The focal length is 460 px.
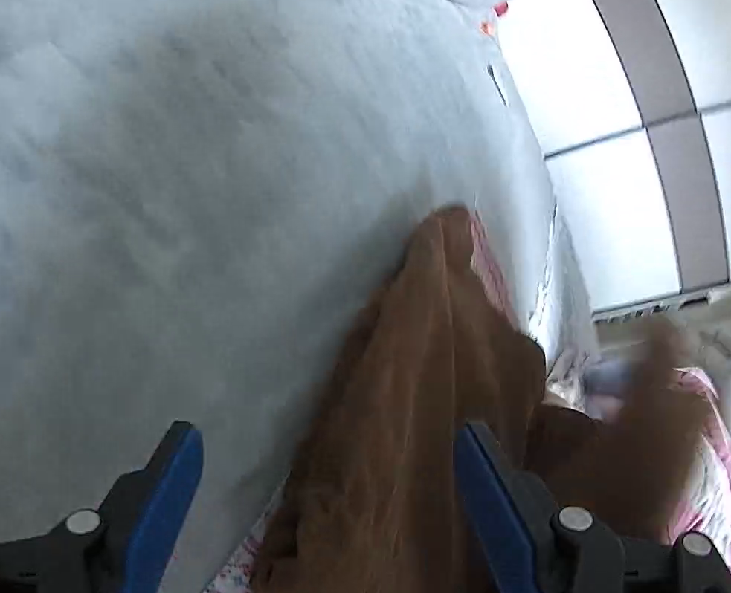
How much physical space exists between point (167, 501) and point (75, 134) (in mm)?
157

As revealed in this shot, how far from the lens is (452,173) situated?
0.532 m

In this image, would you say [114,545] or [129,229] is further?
[129,229]

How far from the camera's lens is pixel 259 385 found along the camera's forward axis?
0.227m

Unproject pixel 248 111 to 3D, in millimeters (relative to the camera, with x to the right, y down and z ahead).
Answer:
(-69, -113, 253)

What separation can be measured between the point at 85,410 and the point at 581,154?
205.9 cm

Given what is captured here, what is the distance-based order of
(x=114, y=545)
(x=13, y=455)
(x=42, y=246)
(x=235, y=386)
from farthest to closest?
1. (x=235, y=386)
2. (x=42, y=246)
3. (x=13, y=455)
4. (x=114, y=545)

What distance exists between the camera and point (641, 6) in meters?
1.363

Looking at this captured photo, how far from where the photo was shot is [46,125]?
0.471 ft

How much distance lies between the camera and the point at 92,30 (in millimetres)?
160

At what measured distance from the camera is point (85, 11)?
15.5cm

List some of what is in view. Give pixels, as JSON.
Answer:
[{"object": "brown garment", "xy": [420, 442]}]

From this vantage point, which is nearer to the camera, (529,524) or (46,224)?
(529,524)

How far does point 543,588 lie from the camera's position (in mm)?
62

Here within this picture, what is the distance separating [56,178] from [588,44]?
6.648ft

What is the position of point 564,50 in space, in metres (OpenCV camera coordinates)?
(0.850, -1.033, 1.588)

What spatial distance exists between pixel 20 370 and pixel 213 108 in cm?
17.1

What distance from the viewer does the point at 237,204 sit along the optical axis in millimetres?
235
